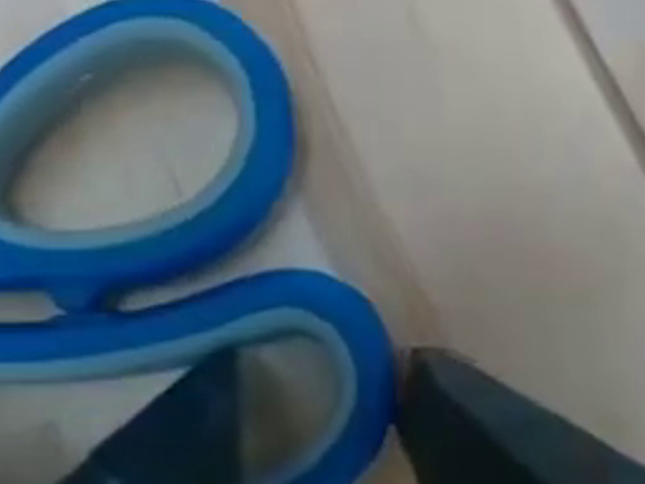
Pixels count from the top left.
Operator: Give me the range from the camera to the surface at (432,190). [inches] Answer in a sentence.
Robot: The photo places the surface at (432,190) at a depth of 3.9 inches.
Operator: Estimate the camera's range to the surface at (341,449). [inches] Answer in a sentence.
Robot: From the lens, the surface at (341,449) is about 3.6 inches away.
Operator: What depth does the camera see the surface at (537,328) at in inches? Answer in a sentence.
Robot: The distance from the camera to the surface at (537,328) is 3.8 inches.
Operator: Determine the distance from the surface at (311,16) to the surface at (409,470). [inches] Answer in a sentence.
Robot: The surface at (311,16) and the surface at (409,470) sit about 2.2 inches from each other.
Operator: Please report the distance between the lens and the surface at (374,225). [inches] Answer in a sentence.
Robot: The camera sees the surface at (374,225) at a depth of 3.9 inches.
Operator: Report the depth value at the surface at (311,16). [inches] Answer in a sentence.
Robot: As far as I can tell, the surface at (311,16) is 4.0 inches from the camera.
